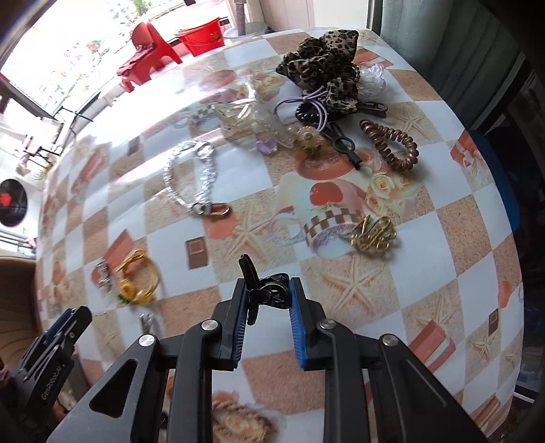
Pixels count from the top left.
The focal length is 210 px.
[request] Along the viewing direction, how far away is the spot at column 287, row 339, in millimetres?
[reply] Roughly 143 millimetres from the viewpoint.
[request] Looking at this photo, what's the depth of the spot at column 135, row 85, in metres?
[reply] Around 1.19 metres.
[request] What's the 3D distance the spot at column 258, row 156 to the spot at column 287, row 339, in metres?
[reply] About 0.16 metres apart.
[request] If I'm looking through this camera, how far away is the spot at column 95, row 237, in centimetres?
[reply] 20 centimetres.
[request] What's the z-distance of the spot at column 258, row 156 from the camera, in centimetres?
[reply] 18 centimetres, roughly.
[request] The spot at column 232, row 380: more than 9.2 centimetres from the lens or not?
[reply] Yes.
